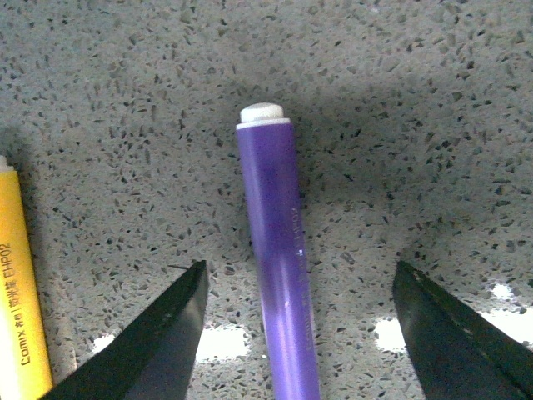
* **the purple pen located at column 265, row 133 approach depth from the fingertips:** 1 centimeter
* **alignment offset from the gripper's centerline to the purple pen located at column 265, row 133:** left: 0.9 cm, then up: 4.1 cm
